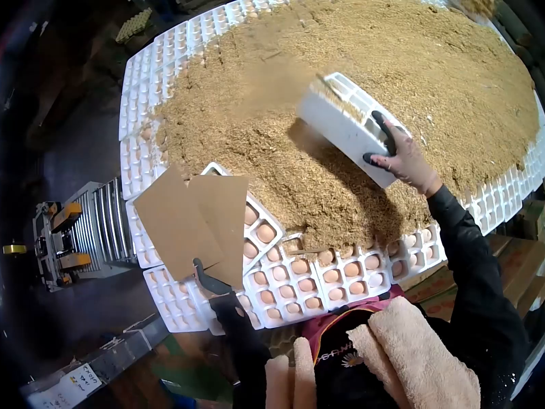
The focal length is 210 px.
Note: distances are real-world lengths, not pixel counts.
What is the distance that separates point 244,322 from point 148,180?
1.767ft

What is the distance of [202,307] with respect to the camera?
1.855ft

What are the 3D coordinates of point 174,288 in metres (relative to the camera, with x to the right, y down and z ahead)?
(-0.315, 0.274, 0.585)

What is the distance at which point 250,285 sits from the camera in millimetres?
538

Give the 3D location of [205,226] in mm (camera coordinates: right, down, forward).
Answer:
(-144, 46, 431)

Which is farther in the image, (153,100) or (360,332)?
(153,100)

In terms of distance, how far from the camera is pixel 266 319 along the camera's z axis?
53.6 cm

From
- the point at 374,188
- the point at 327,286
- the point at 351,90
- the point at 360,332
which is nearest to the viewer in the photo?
the point at 360,332

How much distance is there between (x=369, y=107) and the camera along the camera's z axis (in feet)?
1.263

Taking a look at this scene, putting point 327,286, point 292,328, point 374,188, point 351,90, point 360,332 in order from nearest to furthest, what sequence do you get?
point 360,332
point 351,90
point 374,188
point 327,286
point 292,328

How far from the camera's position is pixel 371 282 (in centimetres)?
49.9

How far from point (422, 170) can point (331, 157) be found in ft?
0.745

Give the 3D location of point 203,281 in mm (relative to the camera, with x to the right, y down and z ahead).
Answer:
(-158, 177, 440)

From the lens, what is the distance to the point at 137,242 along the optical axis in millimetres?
619

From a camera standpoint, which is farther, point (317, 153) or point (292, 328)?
point (292, 328)

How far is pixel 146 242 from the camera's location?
618mm

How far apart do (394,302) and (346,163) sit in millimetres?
341

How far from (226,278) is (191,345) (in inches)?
18.93

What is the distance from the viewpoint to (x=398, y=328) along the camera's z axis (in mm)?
167

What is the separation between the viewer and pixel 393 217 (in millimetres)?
441

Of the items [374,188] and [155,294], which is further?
[155,294]

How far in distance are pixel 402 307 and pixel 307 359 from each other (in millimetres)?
138

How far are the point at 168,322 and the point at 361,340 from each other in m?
0.674
